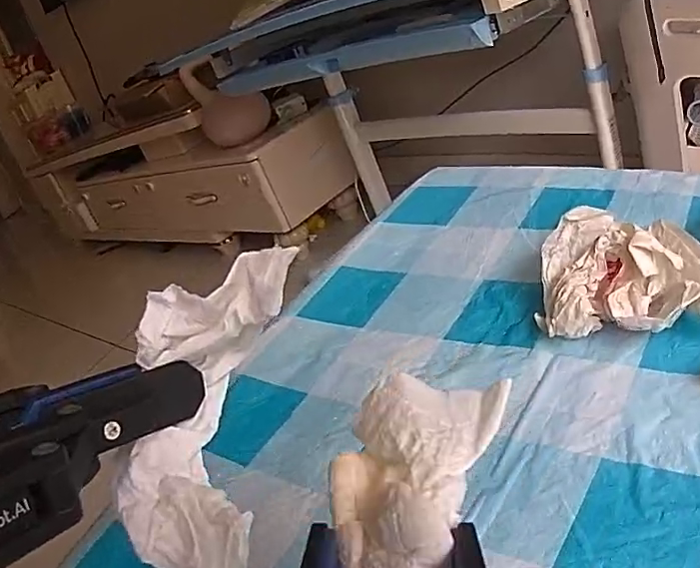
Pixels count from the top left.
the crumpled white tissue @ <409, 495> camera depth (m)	0.12
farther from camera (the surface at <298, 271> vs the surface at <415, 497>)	surface at <298, 271>
